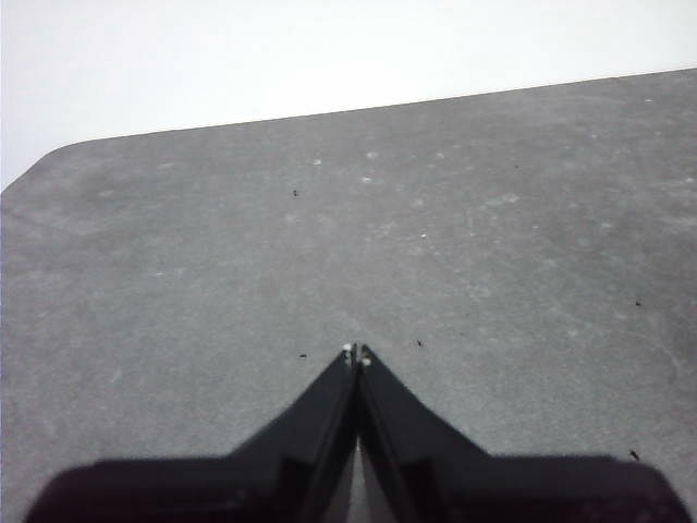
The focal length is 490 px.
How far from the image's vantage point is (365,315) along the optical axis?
336mm

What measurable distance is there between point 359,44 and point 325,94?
8.4 cm

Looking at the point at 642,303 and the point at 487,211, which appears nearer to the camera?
the point at 642,303

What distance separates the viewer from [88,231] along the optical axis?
47.5cm

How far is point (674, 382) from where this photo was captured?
26.6cm

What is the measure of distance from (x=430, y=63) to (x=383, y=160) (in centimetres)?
24.4

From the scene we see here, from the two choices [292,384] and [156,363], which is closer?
[292,384]

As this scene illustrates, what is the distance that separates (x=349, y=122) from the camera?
0.70 meters

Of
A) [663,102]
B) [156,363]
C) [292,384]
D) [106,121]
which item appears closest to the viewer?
[292,384]

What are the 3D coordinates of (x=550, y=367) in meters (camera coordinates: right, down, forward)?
(0.111, 0.060, 0.283)

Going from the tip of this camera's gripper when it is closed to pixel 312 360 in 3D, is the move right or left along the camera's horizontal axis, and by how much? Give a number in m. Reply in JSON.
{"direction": "left", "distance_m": 0.027}

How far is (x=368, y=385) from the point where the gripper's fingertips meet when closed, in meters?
0.03

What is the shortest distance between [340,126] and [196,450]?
515 millimetres

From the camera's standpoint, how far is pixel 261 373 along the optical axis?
0.30 m

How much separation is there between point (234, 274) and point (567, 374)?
249 millimetres

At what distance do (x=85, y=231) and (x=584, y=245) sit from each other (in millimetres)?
446

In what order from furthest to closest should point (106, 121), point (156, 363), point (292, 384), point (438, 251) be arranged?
point (106, 121) > point (438, 251) > point (156, 363) > point (292, 384)

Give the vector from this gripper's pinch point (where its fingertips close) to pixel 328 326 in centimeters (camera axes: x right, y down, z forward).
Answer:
(-1.9, 1.6, 19.7)

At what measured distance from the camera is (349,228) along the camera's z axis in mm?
440

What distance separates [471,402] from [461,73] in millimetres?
596

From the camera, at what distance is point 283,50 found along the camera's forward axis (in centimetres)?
68.9

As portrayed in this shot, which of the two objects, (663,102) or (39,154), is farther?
(39,154)

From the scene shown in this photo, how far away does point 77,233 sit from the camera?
47.3 cm

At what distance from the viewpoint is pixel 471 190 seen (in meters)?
0.48

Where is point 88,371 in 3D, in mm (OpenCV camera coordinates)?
(-168, 68, 312)

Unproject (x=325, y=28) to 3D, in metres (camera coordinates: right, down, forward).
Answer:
(-0.043, -0.320, 0.681)

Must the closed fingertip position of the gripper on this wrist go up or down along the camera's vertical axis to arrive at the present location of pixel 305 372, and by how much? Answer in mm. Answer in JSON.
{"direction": "down", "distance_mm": 39}
